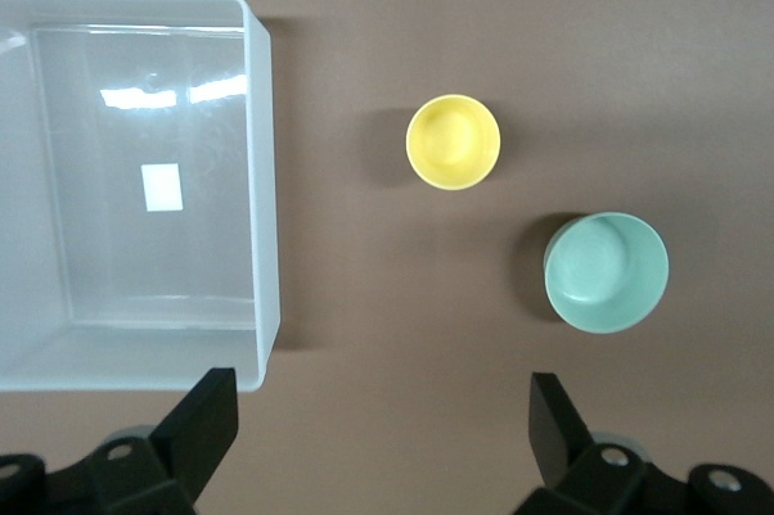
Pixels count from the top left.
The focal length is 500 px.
What is the fingertip distance to the cup at (607,258)? Report lengths in millimeters.
about 411 millimeters

